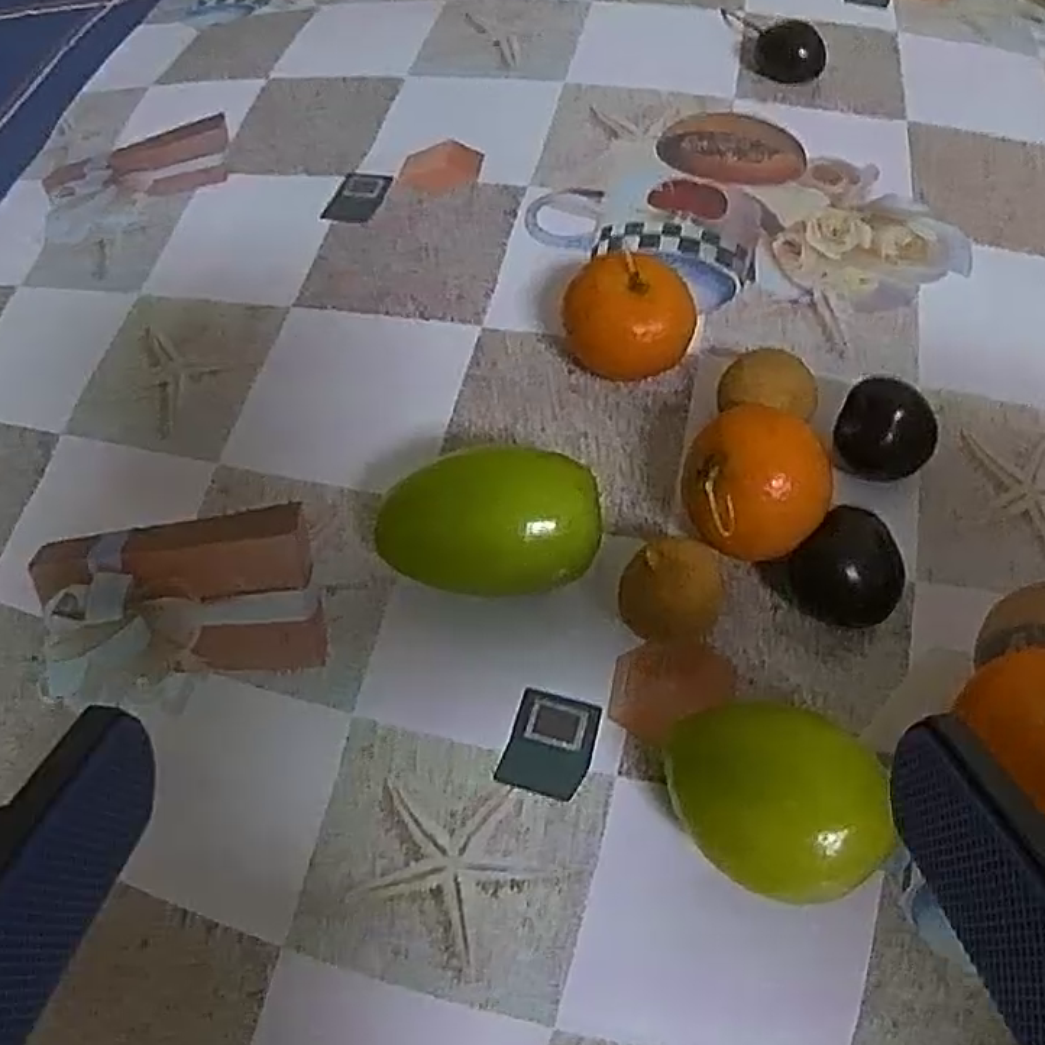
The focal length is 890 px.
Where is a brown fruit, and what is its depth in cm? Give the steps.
Position in the image: (672, 586)
Edges: (618, 589), (722, 589)
Span in pixels = 722 − 618 = 104 px
True span ≈ 2.4 cm
Distance from the camera = focal length × true span ÷ span in pixels = 890 × 2.4 ÷ 104 = 20.5 cm
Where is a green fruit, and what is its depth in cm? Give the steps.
Position in the image: (487, 521)
Edges: (377, 521), (601, 521)
Span in pixels = 601 − 377 = 224 px
True span ≈ 5.4 cm
Distance from the camera = focal length × true span ÷ span in pixels = 890 × 5.4 ÷ 224 = 21.5 cm
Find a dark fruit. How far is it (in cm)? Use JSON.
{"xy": [889, 430], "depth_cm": 21.2}
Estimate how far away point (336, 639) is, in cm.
22.4
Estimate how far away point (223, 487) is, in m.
0.253
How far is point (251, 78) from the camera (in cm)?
36.2
